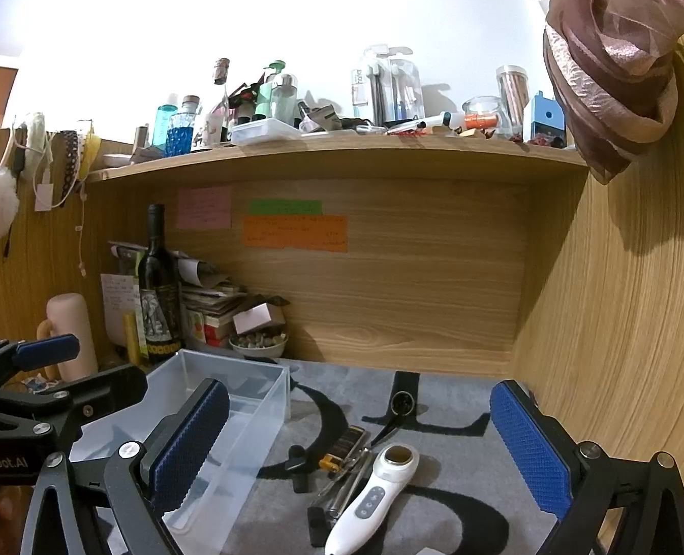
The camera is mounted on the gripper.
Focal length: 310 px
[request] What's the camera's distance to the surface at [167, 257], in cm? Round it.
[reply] It's 46 cm away.
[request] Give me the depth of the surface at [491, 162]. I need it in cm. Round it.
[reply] Its depth is about 32 cm.
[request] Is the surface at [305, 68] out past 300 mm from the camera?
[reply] yes
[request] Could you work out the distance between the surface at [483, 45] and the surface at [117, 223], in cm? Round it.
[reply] I get 82 cm.
